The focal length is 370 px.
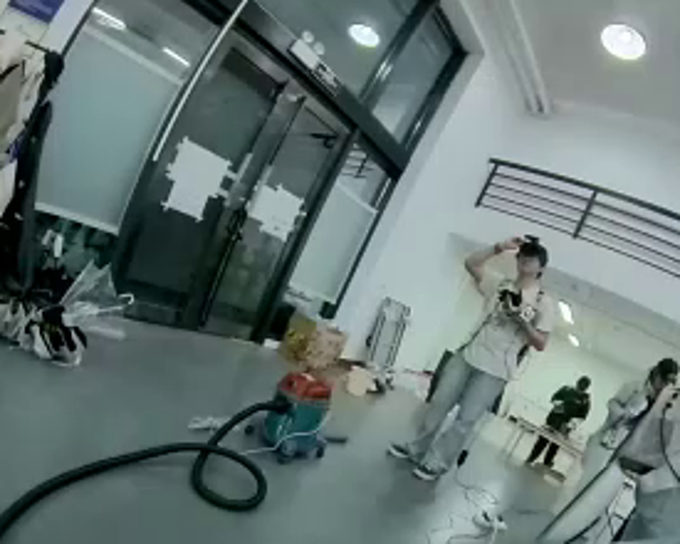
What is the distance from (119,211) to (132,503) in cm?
219.8

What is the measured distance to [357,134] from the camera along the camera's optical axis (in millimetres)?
3879

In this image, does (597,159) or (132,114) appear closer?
(132,114)

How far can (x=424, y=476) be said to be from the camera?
82.92 inches

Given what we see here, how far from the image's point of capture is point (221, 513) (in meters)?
1.16

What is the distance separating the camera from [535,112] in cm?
482.9

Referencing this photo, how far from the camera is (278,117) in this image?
329.0 cm

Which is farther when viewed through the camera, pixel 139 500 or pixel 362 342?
pixel 362 342

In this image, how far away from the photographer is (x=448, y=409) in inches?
87.96

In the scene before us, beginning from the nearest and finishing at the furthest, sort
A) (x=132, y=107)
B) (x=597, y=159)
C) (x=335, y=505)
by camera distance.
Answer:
(x=335, y=505)
(x=132, y=107)
(x=597, y=159)

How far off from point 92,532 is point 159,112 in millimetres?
2639

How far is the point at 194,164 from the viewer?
2.96 meters

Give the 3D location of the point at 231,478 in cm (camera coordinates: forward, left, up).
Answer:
(138.5, 48.8, -82.2)

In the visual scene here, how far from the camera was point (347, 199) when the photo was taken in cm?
418.7

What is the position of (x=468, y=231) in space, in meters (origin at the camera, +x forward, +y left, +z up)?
(4.967, -1.690, 0.605)

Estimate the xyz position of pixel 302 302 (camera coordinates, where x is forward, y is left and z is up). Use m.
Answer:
(4.167, 0.408, -0.327)

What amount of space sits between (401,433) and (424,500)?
976 millimetres

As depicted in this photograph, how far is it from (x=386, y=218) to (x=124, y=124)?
2.76 m

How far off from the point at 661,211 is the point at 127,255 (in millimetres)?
5167

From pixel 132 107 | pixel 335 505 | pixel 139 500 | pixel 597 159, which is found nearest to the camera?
pixel 139 500

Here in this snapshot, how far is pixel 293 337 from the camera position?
12.730 ft

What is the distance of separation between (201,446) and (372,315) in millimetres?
3333

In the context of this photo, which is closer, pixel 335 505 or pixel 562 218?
pixel 335 505
